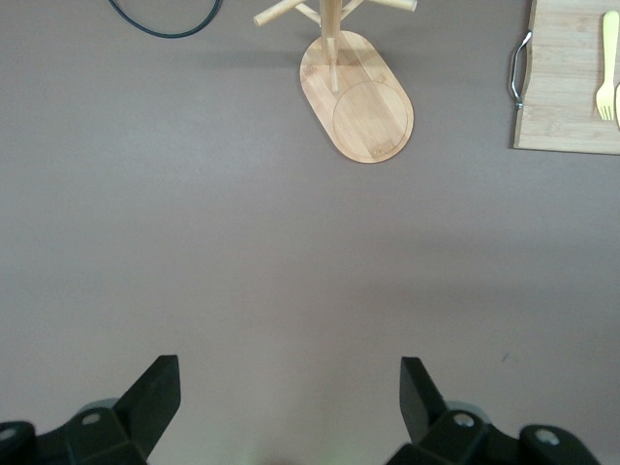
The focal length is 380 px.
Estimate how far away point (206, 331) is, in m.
0.663
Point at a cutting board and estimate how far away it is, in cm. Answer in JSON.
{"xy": [572, 88], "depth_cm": 57.9}
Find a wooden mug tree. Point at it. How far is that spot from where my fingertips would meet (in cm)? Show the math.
Where the fingertips would meet: pixel (289, 378), depth ≈ 16.4 cm
Wooden mug tree: pixel (356, 92), depth ≈ 59.4 cm
Forward = object depth − fingertip depth = 59.4 − 16.4 = 43.0 cm
Right of the fingertips ≈ 8.0 cm
Down from the fingertips ≈ -29.1 cm
Total distance = √(forward² + right² + down²) = √(43.0² + 8.0² + (-29.1)²) = 52.5 cm
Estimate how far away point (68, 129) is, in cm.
62.2
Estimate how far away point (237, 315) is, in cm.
65.7
